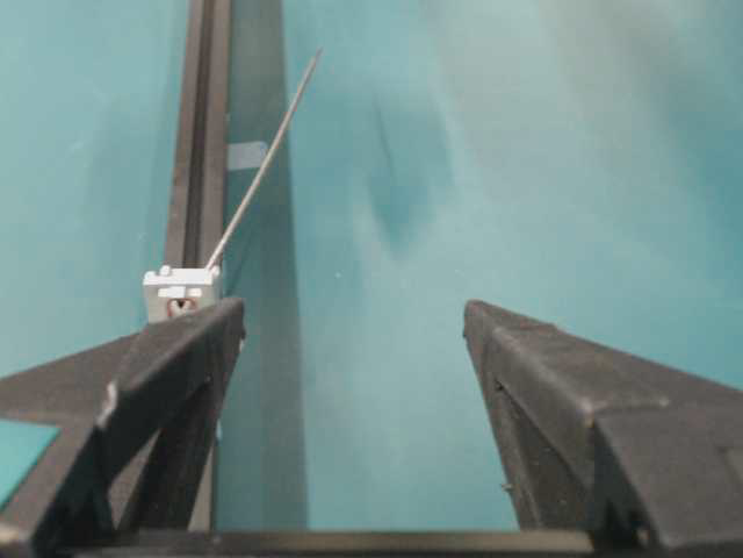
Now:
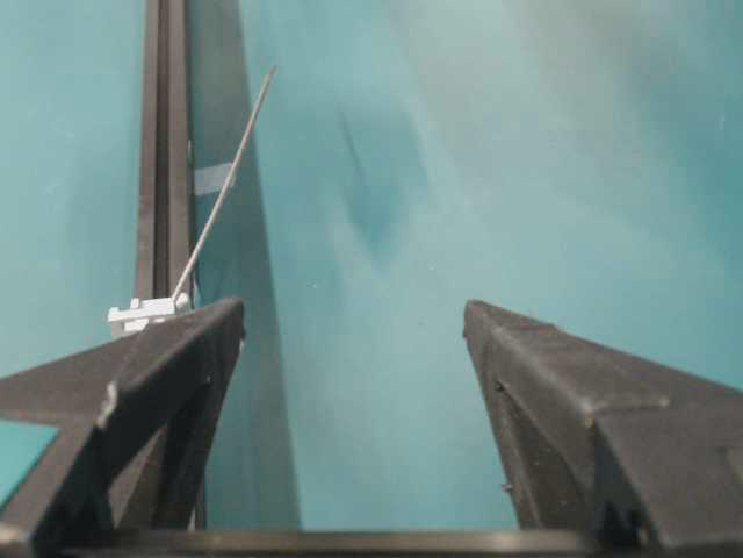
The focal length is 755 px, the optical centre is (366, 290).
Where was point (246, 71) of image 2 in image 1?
[285, 52]
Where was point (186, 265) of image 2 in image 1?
[221, 237]
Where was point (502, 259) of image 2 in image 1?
[522, 270]
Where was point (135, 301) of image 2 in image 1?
[165, 268]
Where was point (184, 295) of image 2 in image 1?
[216, 268]
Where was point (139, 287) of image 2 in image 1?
[169, 255]
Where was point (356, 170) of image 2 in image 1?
[386, 164]
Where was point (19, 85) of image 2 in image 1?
[56, 36]
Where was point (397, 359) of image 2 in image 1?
[412, 357]
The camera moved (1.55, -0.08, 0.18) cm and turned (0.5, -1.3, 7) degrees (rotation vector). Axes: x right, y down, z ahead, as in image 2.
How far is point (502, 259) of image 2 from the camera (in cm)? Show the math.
Same point in image 1: (522, 270)
Lens distortion: small
Without the rotation = (522, 270) rotated by (-0.5, 1.3, -7) degrees = (537, 256)
Parallax in x = 537 - 502 = 35 px
Pixels from centre = 537 - 366 = 171 px
Depth = (focal length * move right - pixels from centre * move ahead) / parallax = (755 * 1.55 - 171 * 0.18) / 35 = (1170.25 - 30.78) / 35 = 1139.47 / 35 = 32.6 cm
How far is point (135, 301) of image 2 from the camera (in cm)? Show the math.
Same point in image 1: (165, 268)
Lens distortion: small
Without the rotation = (165, 268) rotated by (-0.5, 1.3, -7) degrees = (182, 298)
Parallax in x = 182 - 135 = 47 px
Pixels from centre = 182 - 366 = -184 px
Depth = (focal length * move right - pixels from centre * move ahead) / parallax = (755 * 1.55 - (-184) * 0.18) / 47 = (1170.25 - (-33.12)) / 47 = 1203.37 / 47 = 25.6 cm
